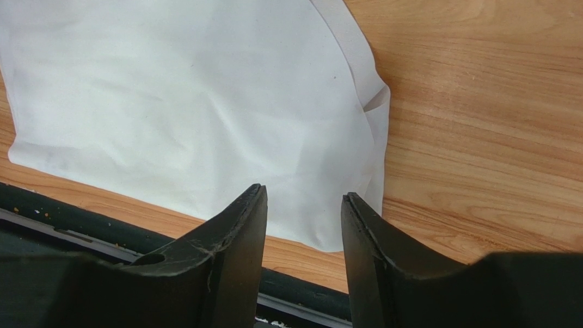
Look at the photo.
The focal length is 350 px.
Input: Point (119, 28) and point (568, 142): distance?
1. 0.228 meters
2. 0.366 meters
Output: 1. 0.228 meters
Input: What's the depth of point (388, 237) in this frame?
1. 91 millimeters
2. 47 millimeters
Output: 1. 91 millimeters
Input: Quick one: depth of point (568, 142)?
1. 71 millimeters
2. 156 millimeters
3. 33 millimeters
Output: 2. 156 millimeters
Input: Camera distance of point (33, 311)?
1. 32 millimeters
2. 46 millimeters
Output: 1. 32 millimeters
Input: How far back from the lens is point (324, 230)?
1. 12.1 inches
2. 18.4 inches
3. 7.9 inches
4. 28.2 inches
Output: 3. 7.9 inches
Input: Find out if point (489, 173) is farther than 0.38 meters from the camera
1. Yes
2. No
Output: 2. No
